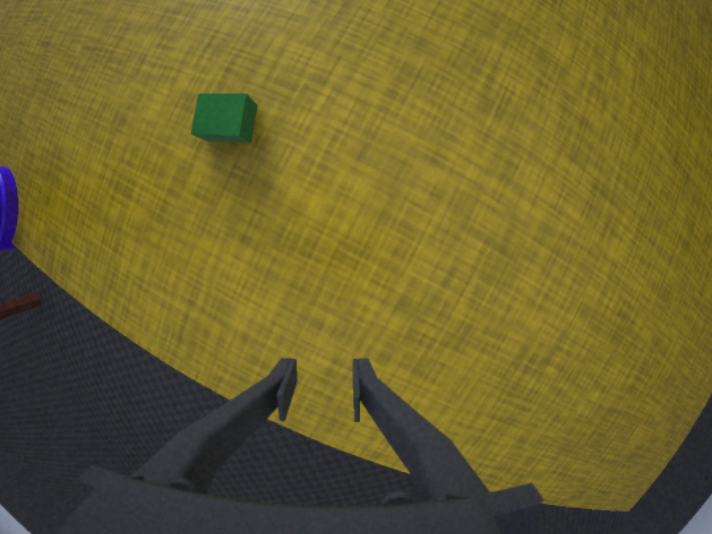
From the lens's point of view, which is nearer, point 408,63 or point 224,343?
point 408,63

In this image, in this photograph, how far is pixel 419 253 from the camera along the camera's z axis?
0.216 meters

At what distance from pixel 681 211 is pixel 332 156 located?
31.8cm

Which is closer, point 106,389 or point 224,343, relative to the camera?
point 224,343

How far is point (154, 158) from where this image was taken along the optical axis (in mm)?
206

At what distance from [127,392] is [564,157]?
165.3 cm

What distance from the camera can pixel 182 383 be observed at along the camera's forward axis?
1174 mm

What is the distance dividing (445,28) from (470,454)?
330 millimetres

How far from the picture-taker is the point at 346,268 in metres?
0.218

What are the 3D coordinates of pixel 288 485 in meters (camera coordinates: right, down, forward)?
(-0.294, 0.963, 1.252)

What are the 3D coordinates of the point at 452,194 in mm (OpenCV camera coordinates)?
(63, -47, 210)

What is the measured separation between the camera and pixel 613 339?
0.745 ft

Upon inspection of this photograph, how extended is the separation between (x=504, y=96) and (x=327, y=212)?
0.148m

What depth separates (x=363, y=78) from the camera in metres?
0.198

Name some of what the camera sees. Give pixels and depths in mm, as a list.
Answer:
- block [224, 118]: 179 mm

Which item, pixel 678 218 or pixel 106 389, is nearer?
pixel 678 218

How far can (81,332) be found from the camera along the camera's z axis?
3.773 ft

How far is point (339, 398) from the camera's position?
23.3 cm
